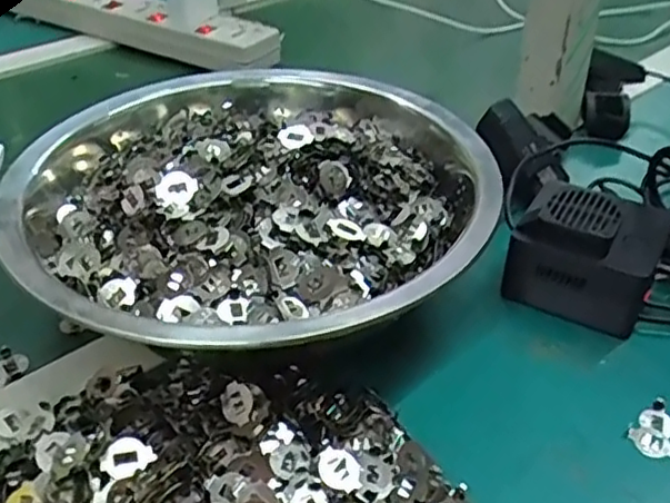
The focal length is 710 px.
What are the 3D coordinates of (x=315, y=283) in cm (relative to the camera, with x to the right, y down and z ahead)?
(-0.9, 1.5, 33.1)

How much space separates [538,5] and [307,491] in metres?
0.40

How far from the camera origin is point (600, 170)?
577 millimetres

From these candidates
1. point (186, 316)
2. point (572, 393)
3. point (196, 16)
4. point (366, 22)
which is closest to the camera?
point (186, 316)

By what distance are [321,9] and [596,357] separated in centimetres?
59.5

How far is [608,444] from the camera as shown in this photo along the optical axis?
33.3 cm

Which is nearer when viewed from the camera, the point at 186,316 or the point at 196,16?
the point at 186,316

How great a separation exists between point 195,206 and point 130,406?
103 mm

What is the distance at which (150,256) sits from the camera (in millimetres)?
344

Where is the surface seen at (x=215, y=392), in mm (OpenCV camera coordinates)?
(-55, 64, 325)

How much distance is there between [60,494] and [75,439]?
0.02m

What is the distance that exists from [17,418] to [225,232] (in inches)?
5.21

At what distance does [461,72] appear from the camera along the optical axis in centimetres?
79.2

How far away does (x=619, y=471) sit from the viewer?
32.1cm

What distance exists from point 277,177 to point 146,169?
7.1cm

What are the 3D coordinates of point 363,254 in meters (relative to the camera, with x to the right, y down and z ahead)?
(0.015, 0.001, 0.355)

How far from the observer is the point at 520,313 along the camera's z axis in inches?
15.90

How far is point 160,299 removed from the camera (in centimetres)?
32.2

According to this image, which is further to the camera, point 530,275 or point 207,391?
point 530,275

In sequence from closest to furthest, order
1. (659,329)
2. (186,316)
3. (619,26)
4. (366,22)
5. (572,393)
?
(186,316), (572,393), (659,329), (366,22), (619,26)

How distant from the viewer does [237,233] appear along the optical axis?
1.127 ft

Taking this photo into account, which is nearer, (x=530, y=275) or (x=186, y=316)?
(x=186, y=316)

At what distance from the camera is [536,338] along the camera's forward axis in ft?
1.27
